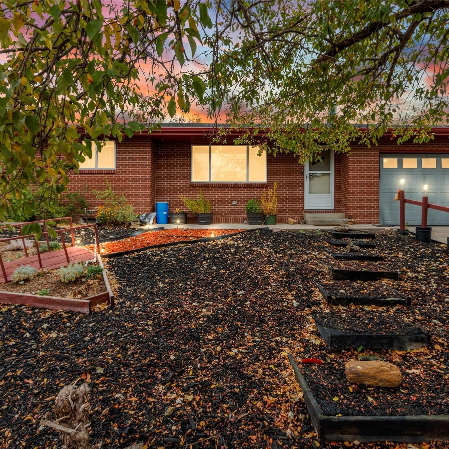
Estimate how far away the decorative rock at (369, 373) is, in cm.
195.9
